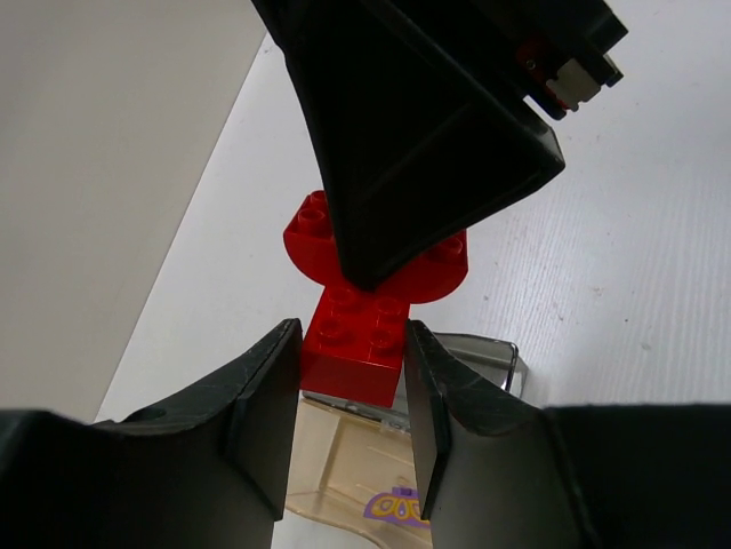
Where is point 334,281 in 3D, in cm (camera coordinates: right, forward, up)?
(-1.2, 15.4, 0.0)

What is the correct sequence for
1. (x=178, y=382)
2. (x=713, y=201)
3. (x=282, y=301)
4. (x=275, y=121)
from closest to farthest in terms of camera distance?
(x=713, y=201) → (x=282, y=301) → (x=178, y=382) → (x=275, y=121)

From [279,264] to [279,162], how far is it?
148 millimetres

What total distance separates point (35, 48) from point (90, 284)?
0.260 m

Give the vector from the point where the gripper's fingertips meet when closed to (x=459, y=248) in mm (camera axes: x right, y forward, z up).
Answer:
(36, -3, 27)

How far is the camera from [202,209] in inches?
24.36

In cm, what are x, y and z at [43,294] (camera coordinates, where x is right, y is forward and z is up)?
(-37.1, 50.5, -1.5)

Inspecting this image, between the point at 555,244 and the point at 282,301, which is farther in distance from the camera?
the point at 282,301

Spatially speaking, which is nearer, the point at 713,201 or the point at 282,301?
the point at 713,201

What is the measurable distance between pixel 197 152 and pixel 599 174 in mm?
525

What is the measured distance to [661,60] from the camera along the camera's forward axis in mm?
384

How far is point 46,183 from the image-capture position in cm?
48.9

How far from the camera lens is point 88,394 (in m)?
0.567

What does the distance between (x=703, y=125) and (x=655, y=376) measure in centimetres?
20.5

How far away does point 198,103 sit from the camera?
24.74 inches

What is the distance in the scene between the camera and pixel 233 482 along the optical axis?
0.245ft

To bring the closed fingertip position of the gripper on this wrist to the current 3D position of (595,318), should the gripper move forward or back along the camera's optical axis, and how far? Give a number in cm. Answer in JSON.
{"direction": "forward", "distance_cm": 18.9}

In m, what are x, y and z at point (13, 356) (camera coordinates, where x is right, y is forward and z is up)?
(-0.394, 0.490, -0.083)

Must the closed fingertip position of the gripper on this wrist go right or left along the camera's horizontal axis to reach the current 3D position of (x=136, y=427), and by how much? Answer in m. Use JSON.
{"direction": "left", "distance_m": 0.028}

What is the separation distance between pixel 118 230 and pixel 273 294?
0.235 metres

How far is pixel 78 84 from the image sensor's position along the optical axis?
498mm

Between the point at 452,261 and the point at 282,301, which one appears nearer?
the point at 452,261

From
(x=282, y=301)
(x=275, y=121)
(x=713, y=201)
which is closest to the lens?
(x=713, y=201)

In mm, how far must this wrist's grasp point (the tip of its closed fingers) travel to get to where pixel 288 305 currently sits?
346

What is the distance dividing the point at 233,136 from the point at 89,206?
21.6cm

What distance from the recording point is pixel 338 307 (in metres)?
0.144

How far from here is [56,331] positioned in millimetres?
523
